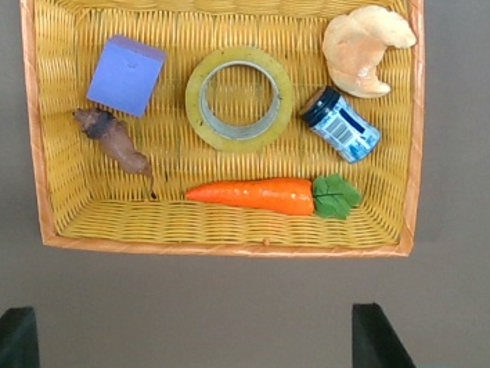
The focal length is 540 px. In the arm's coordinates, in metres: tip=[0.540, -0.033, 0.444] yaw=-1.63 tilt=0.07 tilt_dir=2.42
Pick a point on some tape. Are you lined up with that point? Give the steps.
Tape: at (226, 137)
Going straight down, the gripper lands at: (234, 105)
Error right in the picture ≈ -0.007 m
Error up in the picture ≈ -0.027 m
Picture right, in the arm's axes = (cos(yaw), sin(yaw)) = (cos(-1.63), sin(-1.63)) = (-0.059, -0.998)
Picture up, in the arm's axes = (-sin(yaw), cos(yaw)) = (0.998, -0.059)
Move = error right · picture right + error up · picture up = -0.007 · (-0.059, -0.998) + (-0.027) · (0.998, -0.059) = (-0.027, 0.009) m
Target = tip + move = (0.540, -0.033) + (-0.027, 0.009) = (0.513, -0.024) m
Distance to move = √((-0.027)² + 0.009²) = 0.028 m
Lined up (within 0.02 m)? 0.028 ≥ 0.02, so no
